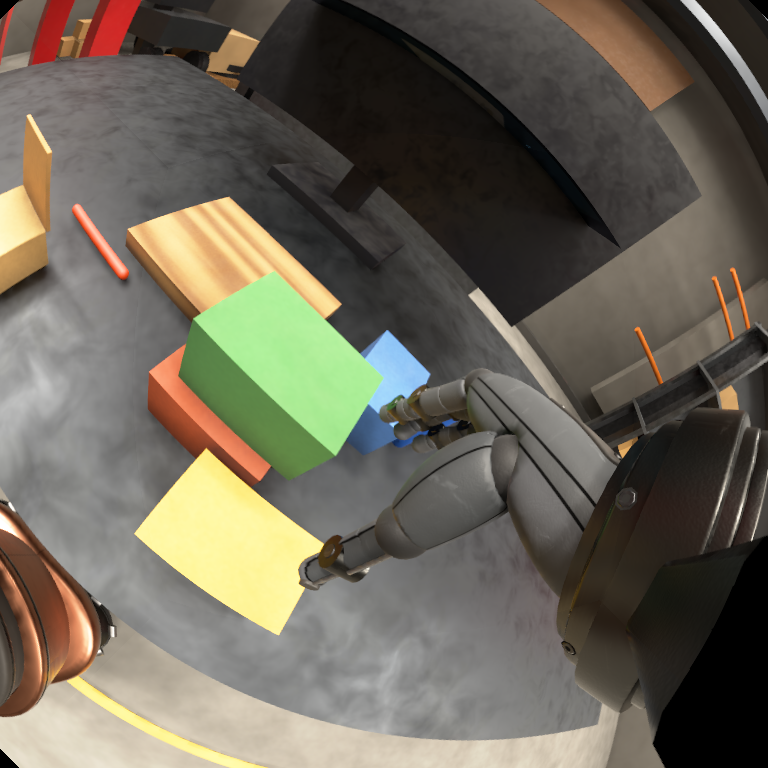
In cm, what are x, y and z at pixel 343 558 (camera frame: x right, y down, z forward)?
(-1.4, 5.9, 9.7)

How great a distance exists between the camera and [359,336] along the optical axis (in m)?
0.529

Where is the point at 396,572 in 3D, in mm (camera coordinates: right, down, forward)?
(16, 243, 362)

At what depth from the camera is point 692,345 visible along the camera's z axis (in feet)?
9.538

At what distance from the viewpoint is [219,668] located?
0.184 m

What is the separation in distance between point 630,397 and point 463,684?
16.222ft

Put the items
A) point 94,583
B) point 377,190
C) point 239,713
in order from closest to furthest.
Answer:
1. point 94,583
2. point 239,713
3. point 377,190

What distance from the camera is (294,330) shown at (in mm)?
230

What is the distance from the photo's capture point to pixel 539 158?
0.399 m

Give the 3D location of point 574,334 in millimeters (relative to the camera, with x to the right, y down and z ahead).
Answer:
(2659, -691, 3878)

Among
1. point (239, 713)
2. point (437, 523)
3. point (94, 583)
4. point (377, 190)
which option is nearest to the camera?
point (437, 523)

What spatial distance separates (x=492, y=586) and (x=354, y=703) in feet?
1.027

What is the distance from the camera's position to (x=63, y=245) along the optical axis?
23.6 centimetres

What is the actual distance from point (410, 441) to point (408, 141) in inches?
22.48

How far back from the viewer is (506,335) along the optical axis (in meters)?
3.567

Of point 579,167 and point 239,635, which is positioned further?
point 579,167

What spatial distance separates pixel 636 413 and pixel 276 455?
3271 millimetres

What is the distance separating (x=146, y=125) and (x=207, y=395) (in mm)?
728

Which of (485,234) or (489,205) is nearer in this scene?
(489,205)

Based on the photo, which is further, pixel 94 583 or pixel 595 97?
pixel 595 97

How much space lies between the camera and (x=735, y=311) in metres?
2.318

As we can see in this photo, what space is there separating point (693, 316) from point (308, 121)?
5.076m

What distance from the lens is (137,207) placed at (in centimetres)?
33.5
